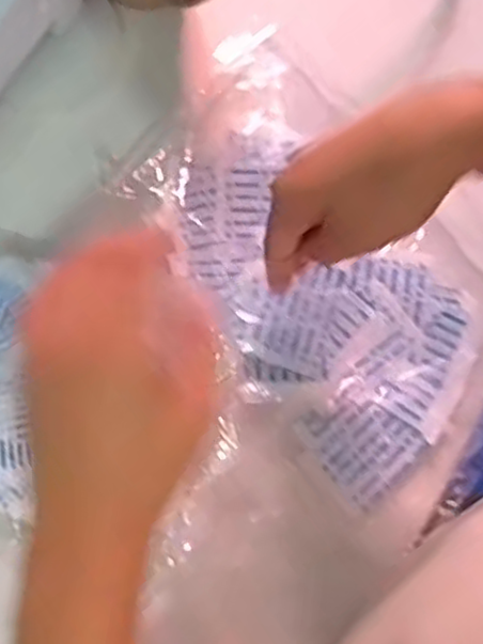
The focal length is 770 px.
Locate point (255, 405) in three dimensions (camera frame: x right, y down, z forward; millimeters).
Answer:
(8, 48, 446)

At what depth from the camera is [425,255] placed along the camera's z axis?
0.485m

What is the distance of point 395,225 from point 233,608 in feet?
0.713

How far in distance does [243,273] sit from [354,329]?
2.93 inches

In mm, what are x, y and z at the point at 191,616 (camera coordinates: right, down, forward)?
(-27, 159, 414)

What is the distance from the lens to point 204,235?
0.468 metres

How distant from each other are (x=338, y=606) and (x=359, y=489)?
0.066 metres

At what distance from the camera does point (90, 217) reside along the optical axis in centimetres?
43.3

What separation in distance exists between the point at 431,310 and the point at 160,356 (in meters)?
0.226

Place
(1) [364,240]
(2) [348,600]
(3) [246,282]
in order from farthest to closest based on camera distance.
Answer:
(3) [246,282]
(2) [348,600]
(1) [364,240]

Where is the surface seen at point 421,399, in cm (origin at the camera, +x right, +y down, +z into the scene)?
(10.5, 4.6, 46.8)

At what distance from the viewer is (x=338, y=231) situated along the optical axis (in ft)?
1.166

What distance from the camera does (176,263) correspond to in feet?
1.494

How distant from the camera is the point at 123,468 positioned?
298 mm

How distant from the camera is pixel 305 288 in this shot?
0.465 meters

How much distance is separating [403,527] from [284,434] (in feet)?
0.274

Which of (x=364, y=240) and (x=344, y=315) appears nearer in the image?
(x=364, y=240)

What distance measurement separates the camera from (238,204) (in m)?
0.475

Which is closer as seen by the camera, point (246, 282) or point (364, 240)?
point (364, 240)

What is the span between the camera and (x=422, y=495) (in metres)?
0.450

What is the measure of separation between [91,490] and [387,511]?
211mm

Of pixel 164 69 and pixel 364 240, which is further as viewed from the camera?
pixel 164 69

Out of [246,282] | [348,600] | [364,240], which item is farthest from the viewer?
[246,282]
